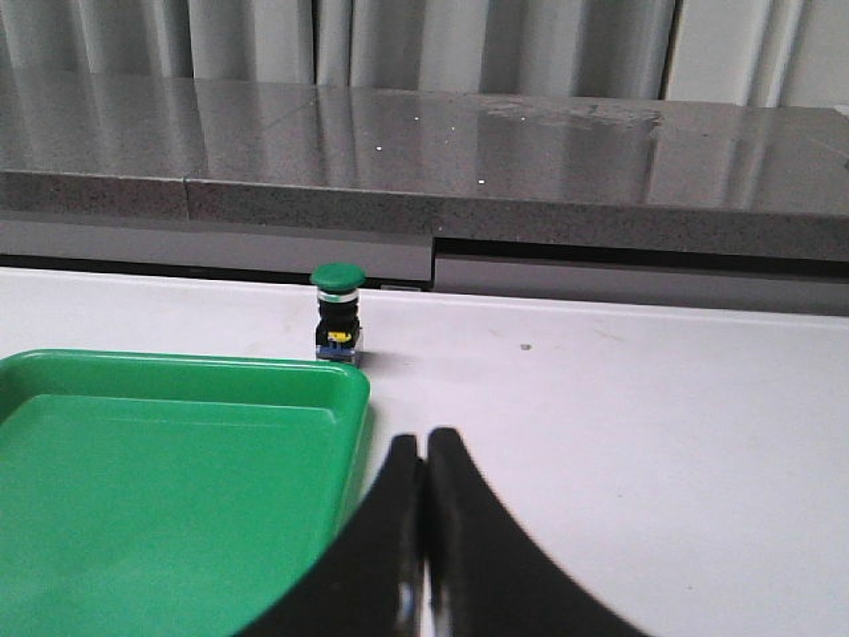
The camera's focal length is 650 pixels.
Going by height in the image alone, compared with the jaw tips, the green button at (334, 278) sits higher.
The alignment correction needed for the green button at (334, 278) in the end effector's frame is 6.3 cm to the left and 7.3 cm down.
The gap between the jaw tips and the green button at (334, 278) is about 35.3 cm.
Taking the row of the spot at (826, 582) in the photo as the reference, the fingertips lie above it.
